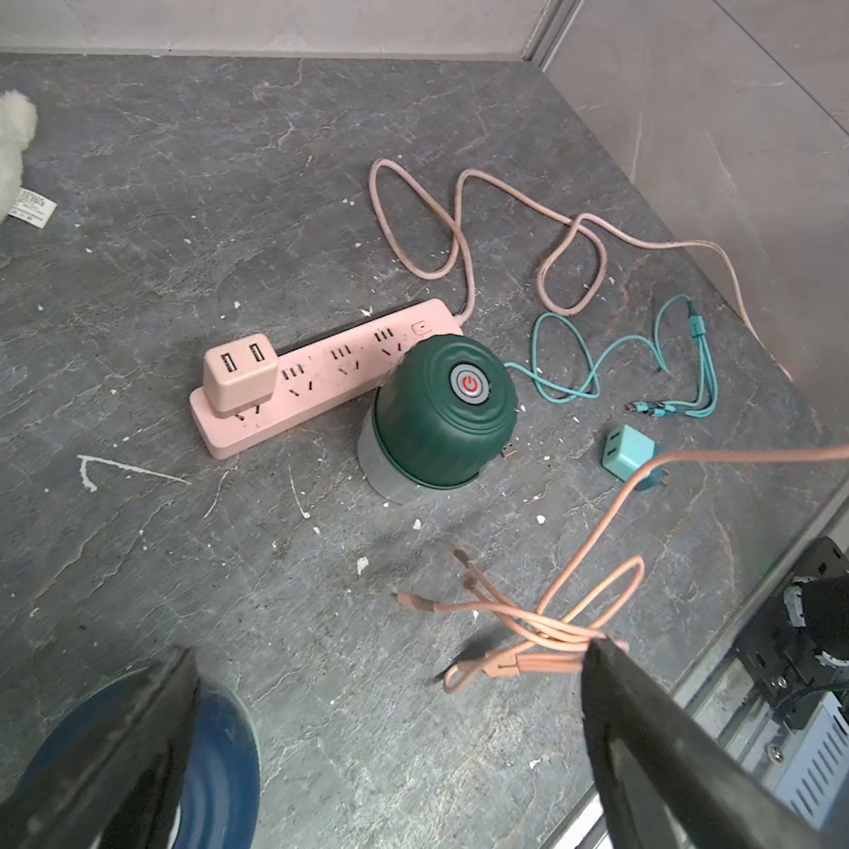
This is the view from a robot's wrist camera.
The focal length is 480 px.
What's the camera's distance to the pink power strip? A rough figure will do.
36 centimeters

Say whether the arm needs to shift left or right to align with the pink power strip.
Left

